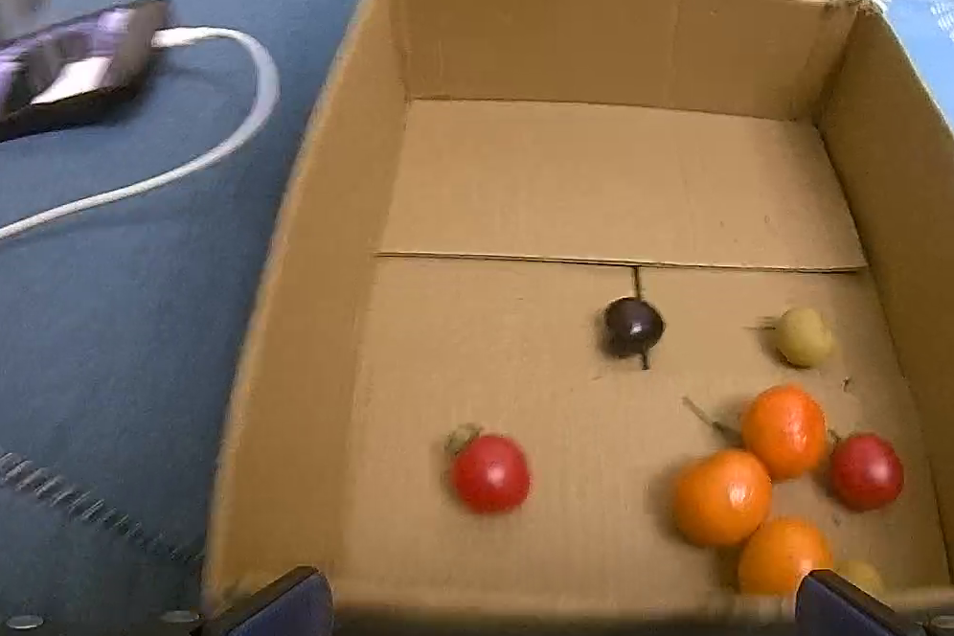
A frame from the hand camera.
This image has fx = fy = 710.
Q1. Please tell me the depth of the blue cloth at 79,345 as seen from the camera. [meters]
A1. It's 0.198 m away.

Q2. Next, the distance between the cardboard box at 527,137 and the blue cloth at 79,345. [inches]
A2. My estimate is 11.1 in.

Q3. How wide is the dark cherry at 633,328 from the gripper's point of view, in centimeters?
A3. I'd put it at 2.8 cm.

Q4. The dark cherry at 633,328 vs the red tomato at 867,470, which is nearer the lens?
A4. Looks like the red tomato.

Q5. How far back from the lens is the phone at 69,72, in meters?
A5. I'd estimate 0.216 m.

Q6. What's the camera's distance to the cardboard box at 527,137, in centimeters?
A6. Roughly 40.0 cm.

